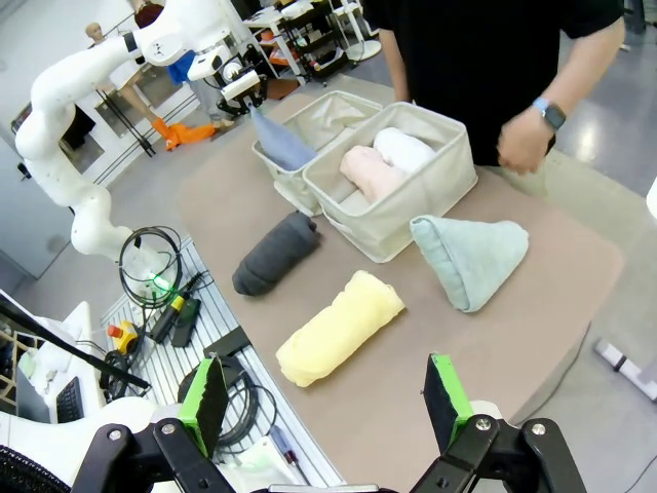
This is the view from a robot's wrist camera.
1. Which side of the dark grey roll at (275, 254) needs a block so the pale teal cone can't slide sideways into it, right or left, from the camera's view?
Right
2. A rope from the camera is just long enough to reach the pale teal cone. Would it reach the dark grey roll at (275, 254) too?
No
3. Suppose the wrist-camera picture is spun 180 degrees. Of the pale teal cone or the pale pink roll at (362, 168), which ends up closer to the image's bottom?
The pale pink roll
4. Pick the item nearer the photo's right edge: the pale pink roll at (362, 168) or the pale teal cone?
The pale teal cone
